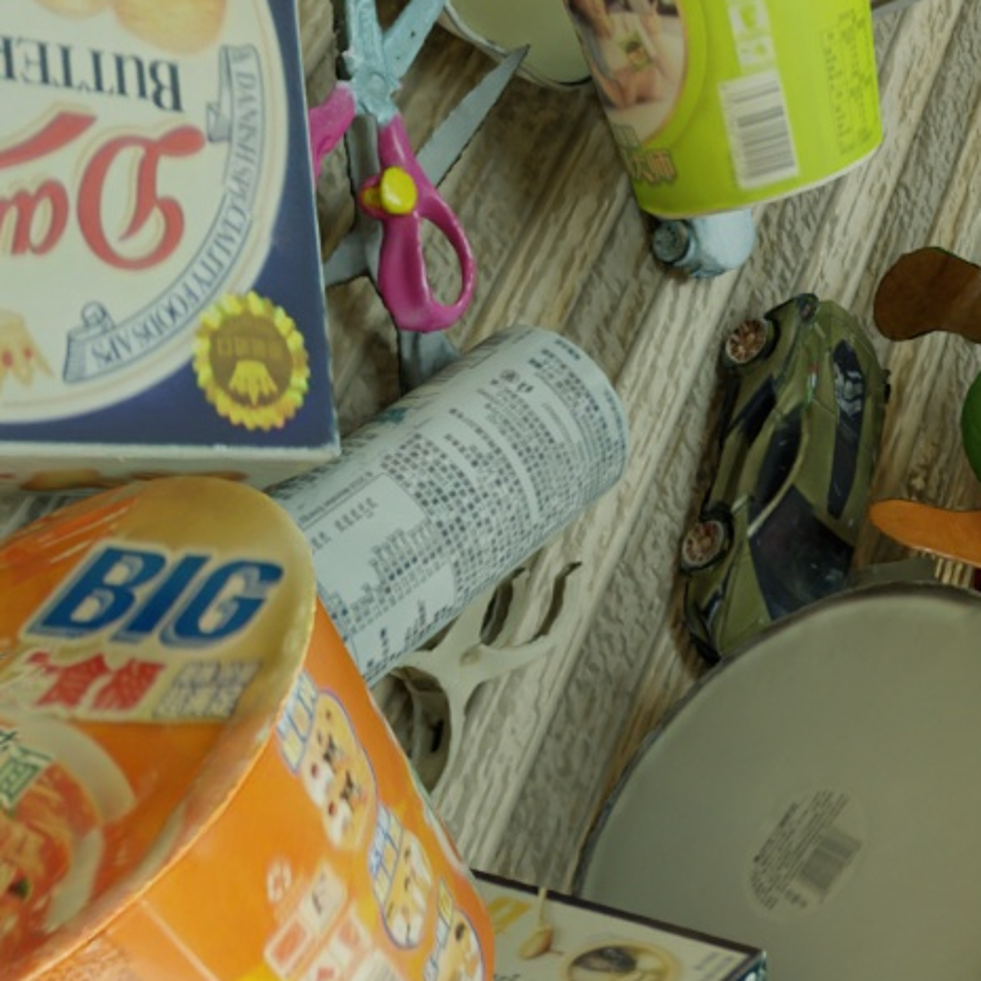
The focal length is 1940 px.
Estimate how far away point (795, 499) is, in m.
0.686
